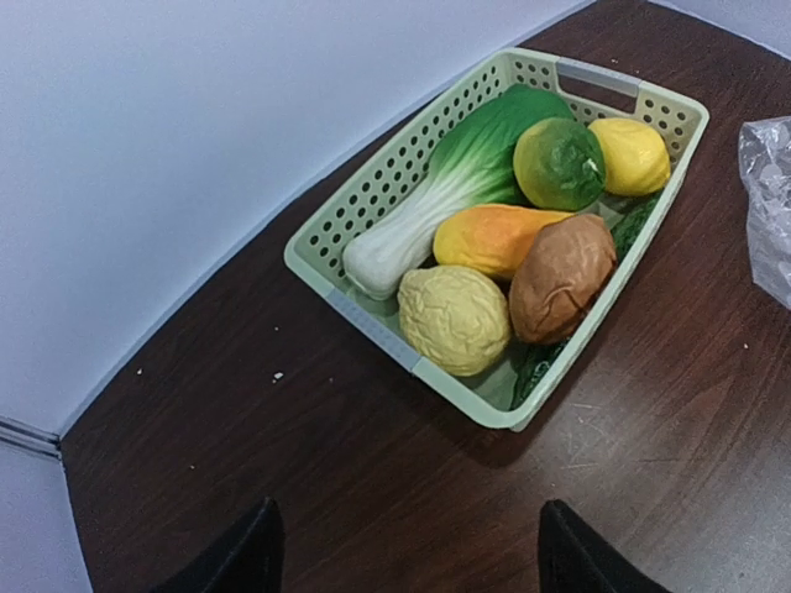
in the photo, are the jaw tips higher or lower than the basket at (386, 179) lower
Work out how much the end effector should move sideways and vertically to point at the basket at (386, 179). 1 inch to the left and 2 inches up
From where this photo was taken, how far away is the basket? 13 inches
